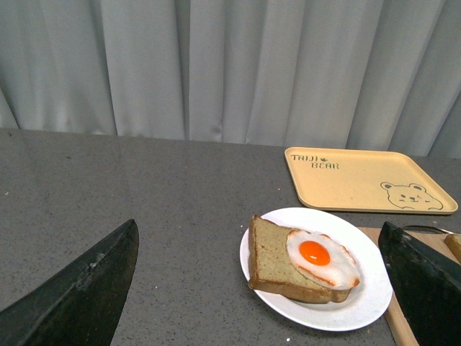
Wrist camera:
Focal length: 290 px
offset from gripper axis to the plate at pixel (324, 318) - right 9.9 cm and down 24.1 cm
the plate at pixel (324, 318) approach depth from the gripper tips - 12.5 cm
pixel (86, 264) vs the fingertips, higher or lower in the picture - lower
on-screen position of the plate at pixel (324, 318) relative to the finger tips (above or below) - below
